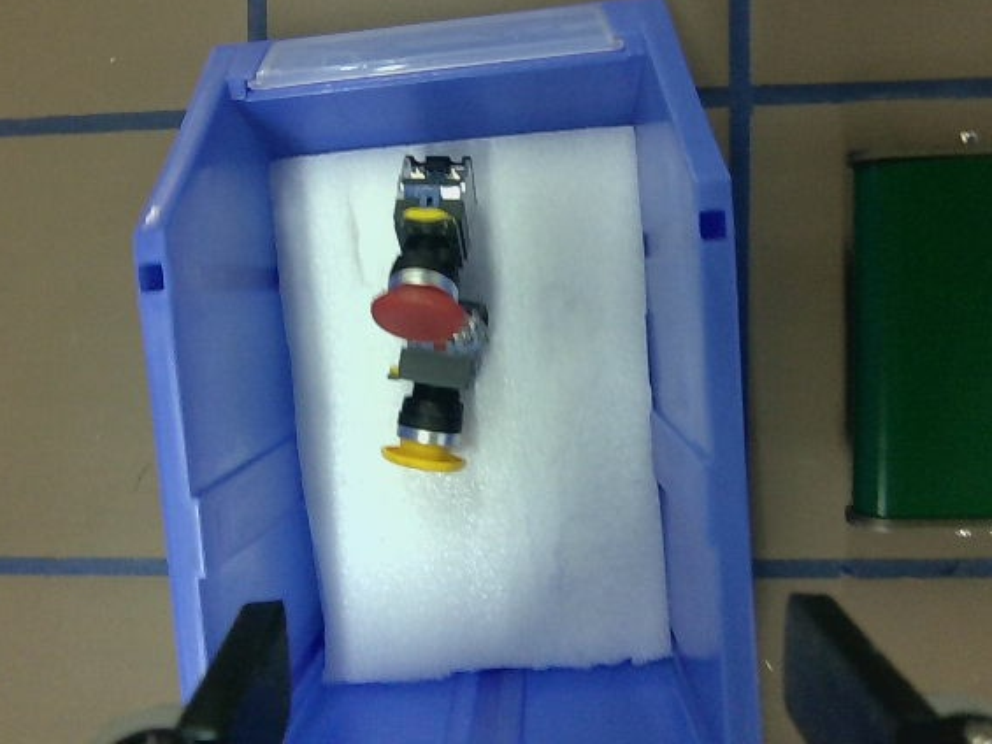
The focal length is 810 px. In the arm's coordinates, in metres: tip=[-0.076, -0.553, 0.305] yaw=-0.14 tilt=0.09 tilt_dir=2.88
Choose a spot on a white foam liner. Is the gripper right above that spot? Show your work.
White foam liner: at (550, 516)
Spot straight below the gripper: (539, 383)
Gap right in the image ~ 0.004 m
Gap up in the image ~ -0.073 m
Image right, in the arm's axes = (cos(yaw), sin(yaw)) = (cos(-0.14), sin(-0.14)) = (0.990, -0.140)
Image up, in the arm's axes = (-sin(yaw), cos(yaw)) = (0.140, 0.990)
Move = gap right * image right + gap up * image up = 0.004 * (0.990, -0.140) + (-0.073) * (0.140, 0.990) = (-0.006, -0.073) m
Goal = tip + move = (-0.076, -0.553) + (-0.006, -0.073) = (-0.082, -0.626) m
Distance to move = sqrt((-0.006)**2 + (-0.073)**2) = 0.073 m
Lined up (within 0.02 m)? 0.073 >= 0.02, so no
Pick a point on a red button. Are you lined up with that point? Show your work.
Red button: at (422, 311)
Spot straight below the gripper: (539, 383)
Gap right in the image ~ -0.054 m
Gap up in the image ~ 0.042 m
Image right, in the arm's axes = (cos(yaw), sin(yaw)) = (cos(-0.14), sin(-0.14)) = (0.990, -0.140)
Image up, in the arm's axes = (-sin(yaw), cos(yaw)) = (0.140, 0.990)
Move = gap right * image right + gap up * image up = -0.054 * (0.990, -0.140) + 0.042 * (0.140, 0.990) = (-0.048, 0.049) m
Goal = tip + move = (-0.076, -0.553) + (-0.048, 0.049) = (-0.124, -0.504) m
Distance to move = sqrt((-0.048)**2 + 0.049**2) = 0.069 m
Lined up (within 0.02 m)? 0.069 >= 0.02, so no
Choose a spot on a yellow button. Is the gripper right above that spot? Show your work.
Yellow button: at (425, 457)
Spot straight below the gripper: (539, 383)
Gap right in the image ~ -0.057 m
Gap up in the image ~ -0.033 m
Image right, in the arm's axes = (cos(yaw), sin(yaw)) = (cos(-0.14), sin(-0.14)) = (0.990, -0.140)
Image up, in the arm's axes = (-sin(yaw), cos(yaw)) = (0.140, 0.990)
Move = gap right * image right + gap up * image up = -0.057 * (0.990, -0.140) + (-0.033) * (0.140, 0.990) = (-0.061, -0.025) m
Goal = tip + move = (-0.076, -0.553) + (-0.061, -0.025) = (-0.137, -0.578) m
Distance to move = sqrt((-0.061)**2 + (-0.025)**2) = 0.066 m
Lined up (within 0.02 m)? 0.066 >= 0.02, so no
